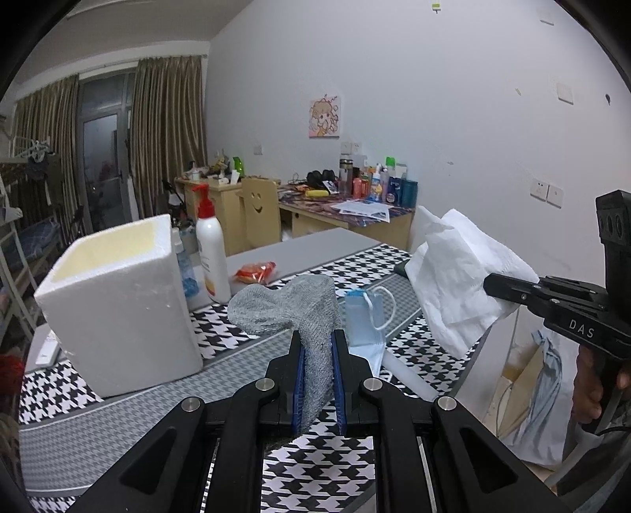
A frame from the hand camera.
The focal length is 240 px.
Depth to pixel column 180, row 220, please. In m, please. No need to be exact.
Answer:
I'd estimate 2.36 m.
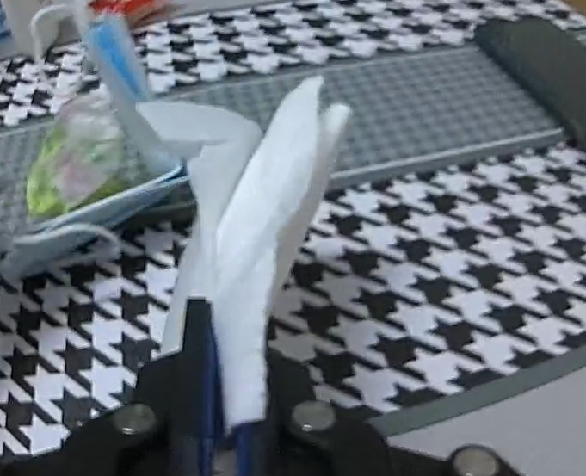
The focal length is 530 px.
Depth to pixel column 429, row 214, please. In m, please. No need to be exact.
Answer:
I'd estimate 0.24 m.
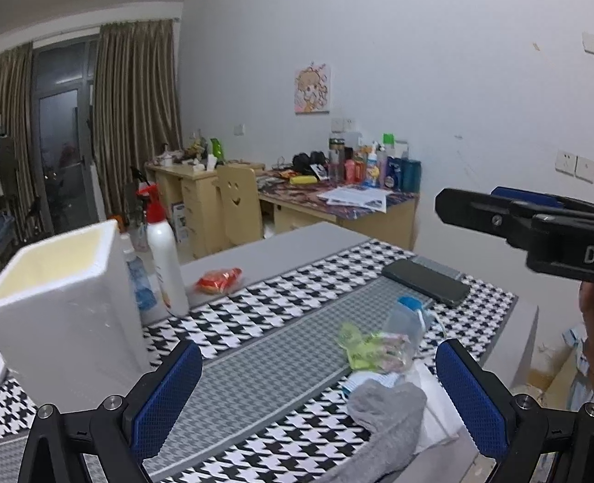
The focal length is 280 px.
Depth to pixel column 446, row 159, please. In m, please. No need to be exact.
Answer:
I'd estimate 1.08 m.
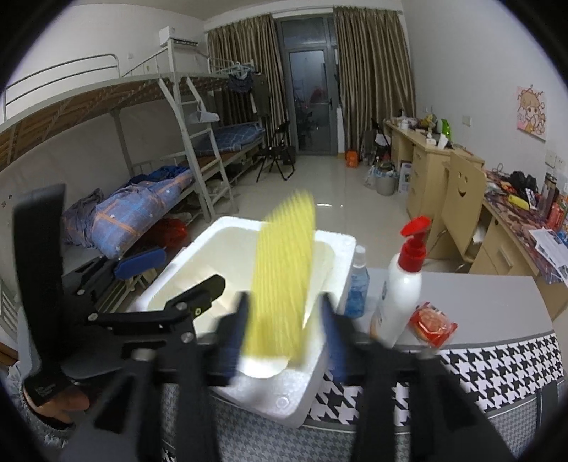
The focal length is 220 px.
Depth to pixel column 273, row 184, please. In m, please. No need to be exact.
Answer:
I'd estimate 2.73 m.
